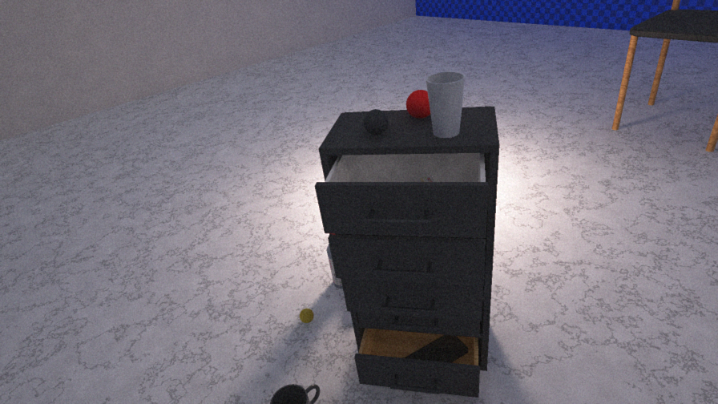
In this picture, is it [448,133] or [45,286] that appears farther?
[45,286]

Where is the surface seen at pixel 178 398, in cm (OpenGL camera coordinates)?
(-46.9, -51.1, -110.9)

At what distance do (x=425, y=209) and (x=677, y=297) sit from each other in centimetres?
93.4

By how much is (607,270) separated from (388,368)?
76.5 cm

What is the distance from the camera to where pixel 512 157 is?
194.7 centimetres

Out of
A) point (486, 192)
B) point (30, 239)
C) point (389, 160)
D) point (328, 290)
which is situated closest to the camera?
point (486, 192)

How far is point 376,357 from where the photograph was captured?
0.998m

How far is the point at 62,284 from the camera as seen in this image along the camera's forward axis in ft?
5.182

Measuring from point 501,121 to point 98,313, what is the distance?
2.011m

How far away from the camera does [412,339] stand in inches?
45.34

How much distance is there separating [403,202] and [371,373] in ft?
1.705

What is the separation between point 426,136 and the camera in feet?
2.616

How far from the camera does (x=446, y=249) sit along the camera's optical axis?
759 millimetres

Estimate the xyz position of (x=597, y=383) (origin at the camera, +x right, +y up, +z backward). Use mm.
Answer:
(559, -425, -1001)

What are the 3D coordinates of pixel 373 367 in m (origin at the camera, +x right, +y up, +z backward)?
(0.035, -0.392, -1.012)

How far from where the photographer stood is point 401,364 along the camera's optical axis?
0.983m

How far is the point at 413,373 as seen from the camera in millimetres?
994

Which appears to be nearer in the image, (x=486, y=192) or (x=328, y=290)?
(x=486, y=192)

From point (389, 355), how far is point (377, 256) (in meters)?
0.438

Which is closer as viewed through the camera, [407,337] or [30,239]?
[407,337]

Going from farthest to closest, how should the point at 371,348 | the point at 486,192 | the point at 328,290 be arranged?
the point at 328,290 → the point at 371,348 → the point at 486,192

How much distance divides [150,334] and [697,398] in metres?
1.436

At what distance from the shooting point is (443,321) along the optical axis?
982mm
